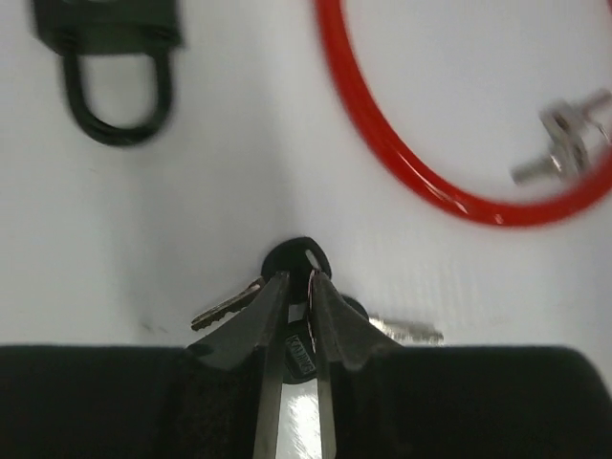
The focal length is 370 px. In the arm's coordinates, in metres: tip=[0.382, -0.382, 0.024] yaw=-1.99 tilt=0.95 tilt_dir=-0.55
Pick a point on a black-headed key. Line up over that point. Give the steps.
Black-headed key: pixel (296, 258)
Going straight down, the gripper lands at: (297, 280)
Gap right in the image ≈ 0.000 m
Gap up in the image ≈ 0.009 m
Image right, in the arm's axes = (cos(yaw), sin(yaw)) = (cos(-1.99), sin(-1.99)) = (-0.407, -0.913)
Image up, in the arm's axes = (-sin(yaw), cos(yaw)) = (0.913, -0.407)
Move = gap right × image right + gap up × image up = 0.000 × (-0.407, -0.913) + 0.009 × (0.913, -0.407) = (0.008, -0.004) m
New position = tip + move = (0.382, -0.382) + (0.008, -0.004) = (0.390, -0.386) m
Length of the move = √(0.008² + (-0.004)²) = 0.009 m
Lined up before moving (within 0.02 m)? 0.009 < 0.02, so yes
